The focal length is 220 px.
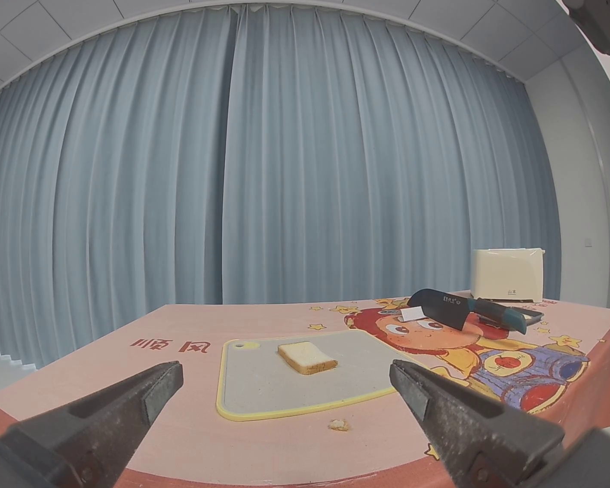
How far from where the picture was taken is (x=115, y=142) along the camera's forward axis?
1.033 m

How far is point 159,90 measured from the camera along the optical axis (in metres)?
1.083

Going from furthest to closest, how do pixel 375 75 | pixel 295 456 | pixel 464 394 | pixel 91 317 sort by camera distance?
1. pixel 375 75
2. pixel 91 317
3. pixel 295 456
4. pixel 464 394

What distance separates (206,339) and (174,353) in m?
0.077

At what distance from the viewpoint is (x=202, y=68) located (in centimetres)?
115.0

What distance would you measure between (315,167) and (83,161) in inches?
58.90

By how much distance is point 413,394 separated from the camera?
7.5 centimetres

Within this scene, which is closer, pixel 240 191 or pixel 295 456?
pixel 295 456

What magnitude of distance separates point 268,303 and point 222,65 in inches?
59.41

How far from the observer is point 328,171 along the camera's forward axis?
124.5 centimetres

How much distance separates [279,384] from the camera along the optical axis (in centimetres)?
23.0

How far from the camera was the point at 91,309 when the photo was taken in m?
0.964

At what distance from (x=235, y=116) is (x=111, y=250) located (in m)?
1.052

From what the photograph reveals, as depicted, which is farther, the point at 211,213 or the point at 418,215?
the point at 418,215

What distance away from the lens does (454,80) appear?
1497mm

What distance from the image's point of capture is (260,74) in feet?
3.972

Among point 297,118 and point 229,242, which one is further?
point 297,118

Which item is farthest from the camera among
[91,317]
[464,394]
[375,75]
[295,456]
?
[375,75]

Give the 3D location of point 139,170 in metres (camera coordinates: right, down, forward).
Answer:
(-0.935, -0.444, 1.058)

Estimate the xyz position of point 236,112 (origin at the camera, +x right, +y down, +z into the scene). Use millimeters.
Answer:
(-377, -761, 1153)

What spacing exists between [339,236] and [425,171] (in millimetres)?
753

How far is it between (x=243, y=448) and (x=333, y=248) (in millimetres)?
1118

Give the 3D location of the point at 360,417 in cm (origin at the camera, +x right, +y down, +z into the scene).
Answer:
(5.6, 16.1, 17.5)
